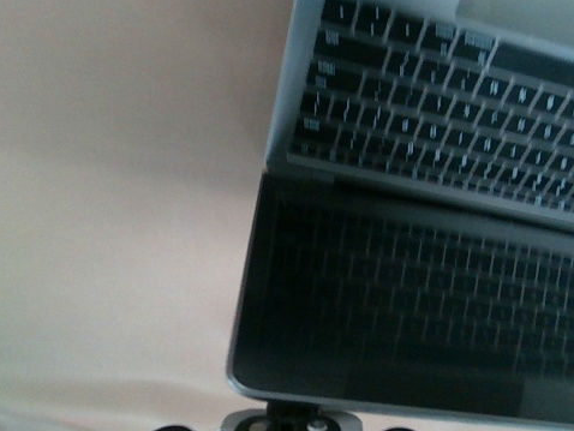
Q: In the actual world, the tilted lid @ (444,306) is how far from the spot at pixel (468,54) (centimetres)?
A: 14 centimeters
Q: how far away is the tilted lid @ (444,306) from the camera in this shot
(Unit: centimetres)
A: 26 centimeters
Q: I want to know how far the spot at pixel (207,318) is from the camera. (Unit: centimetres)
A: 42 centimeters
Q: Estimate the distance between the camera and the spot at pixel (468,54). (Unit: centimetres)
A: 26 centimeters
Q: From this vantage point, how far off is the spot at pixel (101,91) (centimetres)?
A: 29 centimeters
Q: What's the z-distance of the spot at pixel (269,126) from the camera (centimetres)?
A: 30 centimeters
